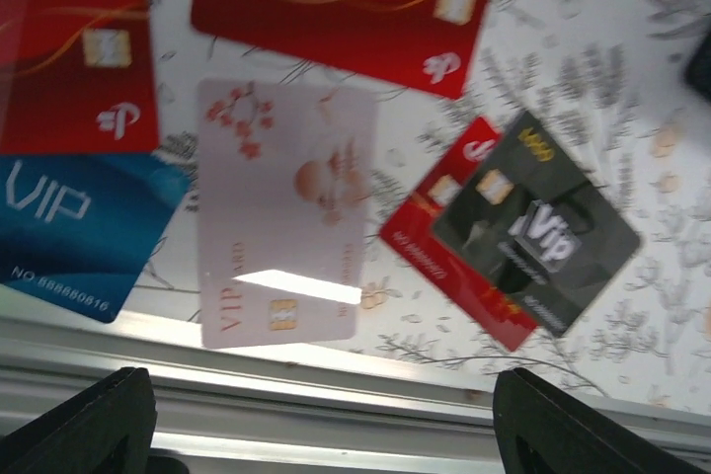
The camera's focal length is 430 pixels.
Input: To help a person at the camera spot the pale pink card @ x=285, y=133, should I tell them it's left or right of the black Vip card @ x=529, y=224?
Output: left
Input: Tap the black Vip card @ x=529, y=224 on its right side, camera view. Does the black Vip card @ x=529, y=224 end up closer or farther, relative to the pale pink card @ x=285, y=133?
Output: closer
